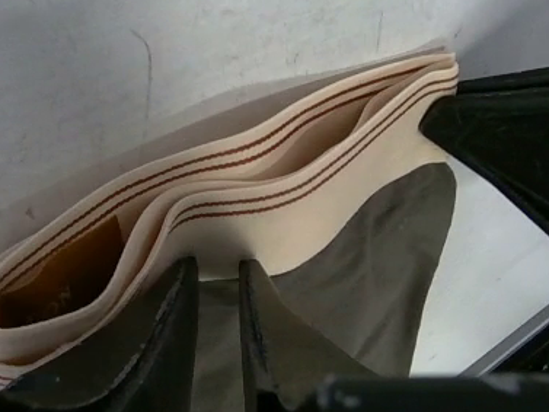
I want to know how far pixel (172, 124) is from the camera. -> ~12.8 cm
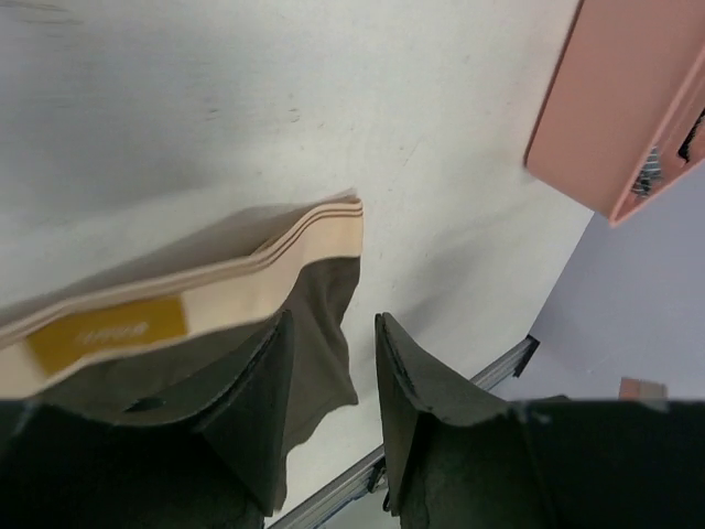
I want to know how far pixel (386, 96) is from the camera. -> ~21.3 cm
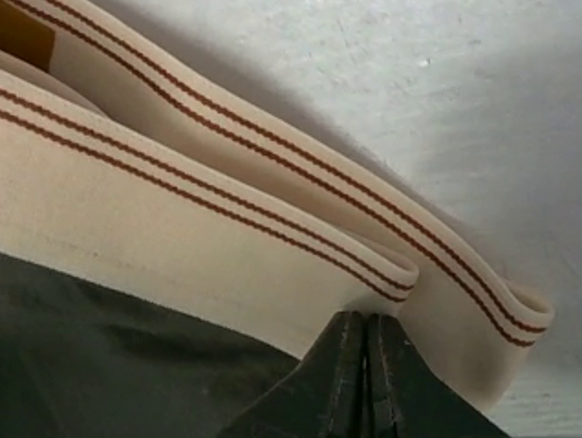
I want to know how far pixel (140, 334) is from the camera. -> ~17.9 cm
